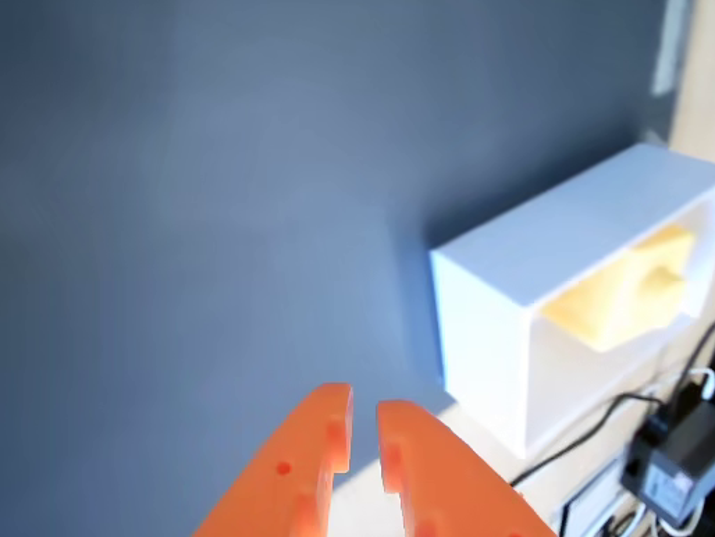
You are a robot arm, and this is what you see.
**Question:** Which of these two is further from the camera: pixel (548, 508), pixel (515, 227)?
**Answer:** Pixel (548, 508).

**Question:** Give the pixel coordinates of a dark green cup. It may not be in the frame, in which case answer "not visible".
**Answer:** not visible

**Question:** how far away is pixel (461, 338) from pixel (667, 242)
[centimeters]
**Answer:** 12.4 centimetres.

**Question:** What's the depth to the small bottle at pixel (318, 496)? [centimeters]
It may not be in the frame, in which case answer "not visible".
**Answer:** not visible

